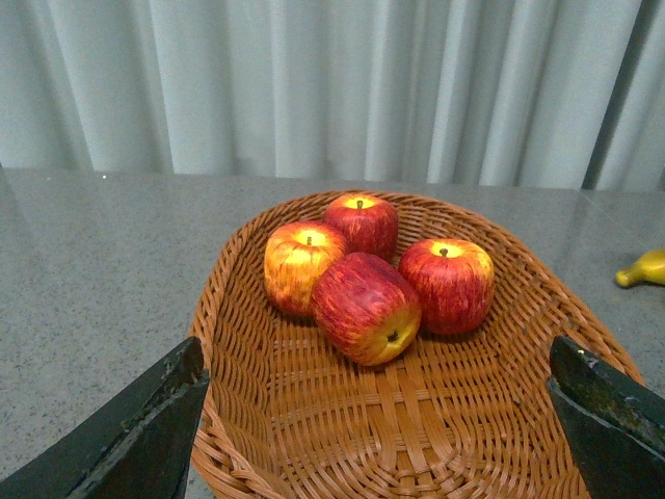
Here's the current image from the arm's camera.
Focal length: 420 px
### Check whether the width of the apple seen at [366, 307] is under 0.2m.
Yes.

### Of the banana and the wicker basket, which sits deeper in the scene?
The banana.

